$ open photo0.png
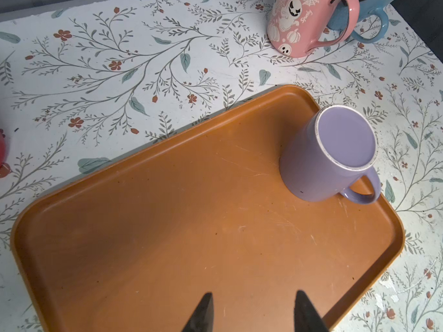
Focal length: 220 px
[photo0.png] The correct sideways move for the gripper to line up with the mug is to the right.
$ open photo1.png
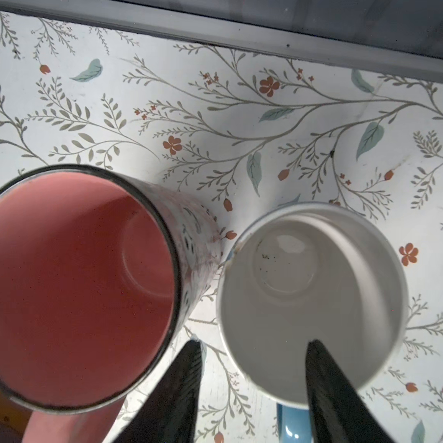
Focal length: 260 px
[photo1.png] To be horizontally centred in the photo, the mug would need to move left.
